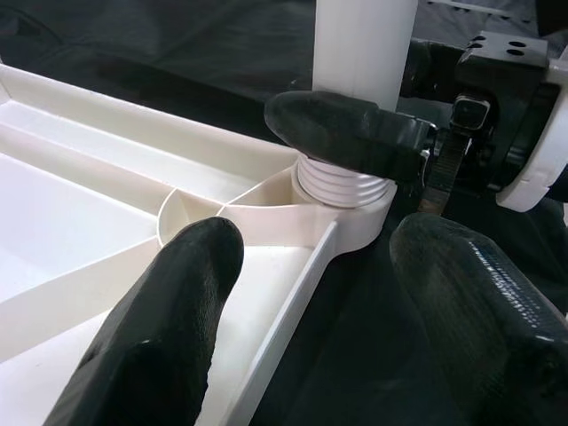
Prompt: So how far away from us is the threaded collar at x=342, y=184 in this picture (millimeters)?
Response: about 150 mm

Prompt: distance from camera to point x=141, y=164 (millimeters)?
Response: about 222 mm

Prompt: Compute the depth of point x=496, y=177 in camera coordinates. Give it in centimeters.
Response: about 12.8 cm

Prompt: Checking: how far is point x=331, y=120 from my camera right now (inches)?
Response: about 4.8 in

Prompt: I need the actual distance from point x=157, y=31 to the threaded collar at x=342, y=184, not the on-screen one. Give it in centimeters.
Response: about 28.7 cm

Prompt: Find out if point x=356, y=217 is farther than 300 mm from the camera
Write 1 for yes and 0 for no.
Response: 0

